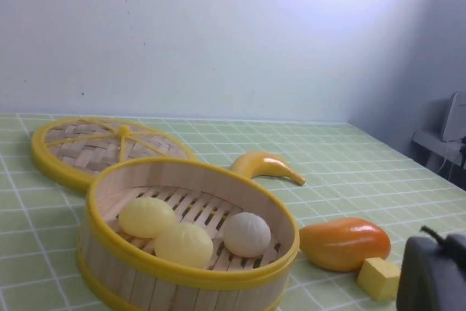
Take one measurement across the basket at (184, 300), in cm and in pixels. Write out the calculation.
True size ≈ 19.4 cm
Opposite edges: (83, 224), (288, 271)
Size in pixels = sqrt((288 - 83)^2 + (271 - 224)^2) = 210 px
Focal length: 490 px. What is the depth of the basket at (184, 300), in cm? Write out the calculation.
Distance from the camera = focal length * true size / size in pixels = 490 * 19.4 / 210 = 45.3 cm
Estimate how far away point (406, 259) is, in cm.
11.2
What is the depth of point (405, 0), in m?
1.074
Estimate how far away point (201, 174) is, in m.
0.603
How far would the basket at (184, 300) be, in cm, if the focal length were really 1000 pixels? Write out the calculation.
Distance from the camera = focal length * true size / size in pixels = 1000 * 19.4 / 210 = 92.4 cm
